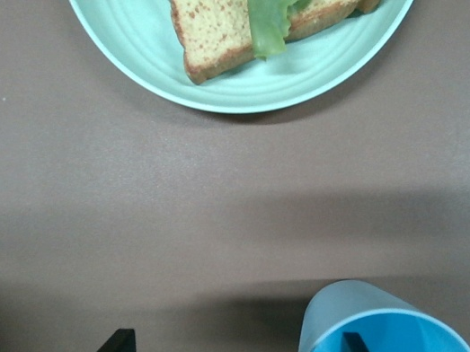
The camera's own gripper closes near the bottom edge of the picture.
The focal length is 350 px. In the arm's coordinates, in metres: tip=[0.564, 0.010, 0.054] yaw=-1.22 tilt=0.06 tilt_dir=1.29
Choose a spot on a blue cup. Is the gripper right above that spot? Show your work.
Blue cup: pixel (414, 346)
Where the gripper would land: (249, 310)
Gap right in the image: about 0.094 m
Gap up in the image: about -0.011 m
Image right, in the arm's axes = (cos(yaw), sin(yaw)) = (cos(-1.22), sin(-1.22)) = (0.344, -0.939)
Image up, in the arm's axes = (-sin(yaw), cos(yaw)) = (0.939, 0.344)
Move = gap right * image right + gap up * image up = 0.094 * (0.344, -0.939) + (-0.011) * (0.939, 0.344) = (0.022, -0.092) m
New position = tip + move = (0.564, 0.010) + (0.022, -0.092) = (0.586, -0.082) m
Length of the move = sqrt(0.022^2 + (-0.092)^2) = 0.095 m
Lined up (within 0.02 m)? 0.095 >= 0.02, so no
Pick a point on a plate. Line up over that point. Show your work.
Plate: pixel (133, 31)
Where the gripper would land: (249, 310)
Gap right in the image: about -0.063 m
Gap up in the image: about 0.170 m
Image right, in the arm's axes = (cos(yaw), sin(yaw)) = (cos(-1.22), sin(-1.22)) = (0.344, -0.939)
Image up, in the arm's axes = (-sin(yaw), cos(yaw)) = (0.939, 0.344)
Move = gap right * image right + gap up * image up = -0.063 * (0.344, -0.939) + 0.170 * (0.939, 0.344) = (0.138, 0.118) m
New position = tip + move = (0.564, 0.010) + (0.138, 0.118) = (0.702, 0.128) m
Length of the move = sqrt(0.138^2 + 0.118^2) = 0.182 m
Lined up before moving (within 0.02 m)? 0.182 >= 0.02, so no
